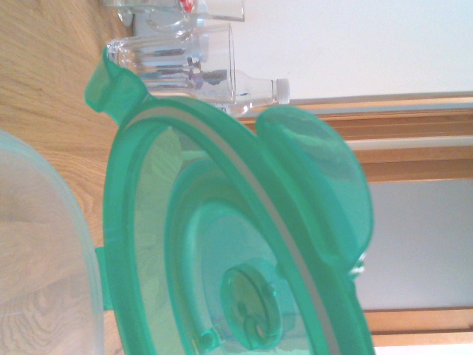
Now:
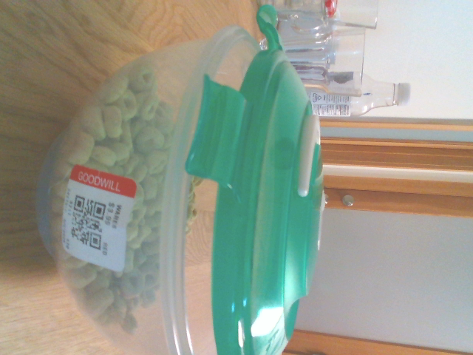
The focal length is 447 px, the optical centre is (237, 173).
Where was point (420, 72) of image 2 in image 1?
[301, 55]
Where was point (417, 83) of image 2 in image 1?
[300, 66]
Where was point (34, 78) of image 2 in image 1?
out of view
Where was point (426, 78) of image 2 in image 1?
[308, 61]
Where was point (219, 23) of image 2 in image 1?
[31, 36]
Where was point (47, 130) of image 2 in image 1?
out of view
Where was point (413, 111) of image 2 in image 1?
[300, 93]
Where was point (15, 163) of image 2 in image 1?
out of view
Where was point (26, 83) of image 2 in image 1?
out of view
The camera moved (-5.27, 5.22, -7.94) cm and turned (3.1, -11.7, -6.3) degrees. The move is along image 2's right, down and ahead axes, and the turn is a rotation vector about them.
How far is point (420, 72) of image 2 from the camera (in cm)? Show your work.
In image 1: (301, 55)
Lens distortion: small
Without the rotation = (301, 55) rotated by (-3.1, 11.7, 6.3) degrees = (409, 88)
Shift in y = 88 - 72 = 16 px
Pixels from centre = 88 - 173 = -85 px
Depth = (focal length × move down - pixels from centre × move ahead) / shift = (447 × 5.22 - (-85) × (-7.94)) / 16 = (2333.34 - 674.9) / 16 = 1658.44 / 16 = 103.7 cm
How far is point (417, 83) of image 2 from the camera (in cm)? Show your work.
In image 1: (300, 66)
Lens distortion: small
Without the rotation = (300, 66) rotated by (-3.1, 11.7, 6.3) degrees = (407, 99)
Shift in y = 99 - 83 = 16 px
Pixels from centre = 99 - 173 = -74 px
Depth = (focal length × move down - pixels from centre × move ahead) / shift = (447 × 5.22 - (-74) × (-7.94)) / 16 = (2333.34 - 587.56) / 16 = 1745.78 / 16 = 109.1 cm
